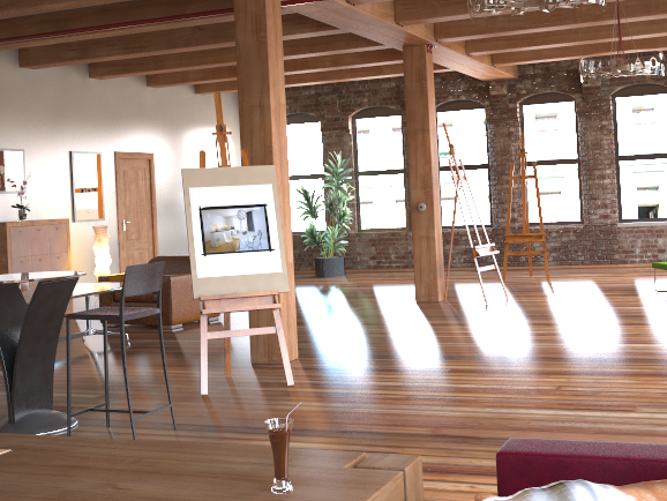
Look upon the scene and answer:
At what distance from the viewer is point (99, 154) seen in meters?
14.1

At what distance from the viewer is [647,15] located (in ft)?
36.5

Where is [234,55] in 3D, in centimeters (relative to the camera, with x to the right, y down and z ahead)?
(-128, -251, 1305)

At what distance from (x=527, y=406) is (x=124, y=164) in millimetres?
9754

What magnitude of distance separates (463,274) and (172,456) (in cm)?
1339

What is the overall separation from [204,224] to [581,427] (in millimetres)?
3037

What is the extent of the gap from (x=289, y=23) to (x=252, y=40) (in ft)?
10.4

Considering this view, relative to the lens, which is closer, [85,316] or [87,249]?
[85,316]

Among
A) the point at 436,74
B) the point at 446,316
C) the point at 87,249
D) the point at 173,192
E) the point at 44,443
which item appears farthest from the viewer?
the point at 436,74

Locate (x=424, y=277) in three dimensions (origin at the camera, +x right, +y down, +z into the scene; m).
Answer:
(1.08, 0.32, 12.30)

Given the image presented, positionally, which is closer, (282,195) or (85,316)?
(85,316)

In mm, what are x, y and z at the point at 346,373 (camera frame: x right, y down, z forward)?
(97, 903, 7637)

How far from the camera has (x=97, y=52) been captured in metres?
12.1

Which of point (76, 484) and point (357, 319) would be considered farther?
point (357, 319)

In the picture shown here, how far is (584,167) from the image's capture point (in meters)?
16.3

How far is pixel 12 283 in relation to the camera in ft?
21.1

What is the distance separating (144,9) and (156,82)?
5118 mm

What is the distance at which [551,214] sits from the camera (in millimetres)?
16651

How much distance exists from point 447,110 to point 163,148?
4.85 meters

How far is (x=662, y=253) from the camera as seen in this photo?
15.9 meters

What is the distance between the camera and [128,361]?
8.72m

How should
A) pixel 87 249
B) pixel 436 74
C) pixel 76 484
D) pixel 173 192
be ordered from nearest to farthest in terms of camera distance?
pixel 76 484 < pixel 87 249 < pixel 173 192 < pixel 436 74

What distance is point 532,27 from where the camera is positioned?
457 inches
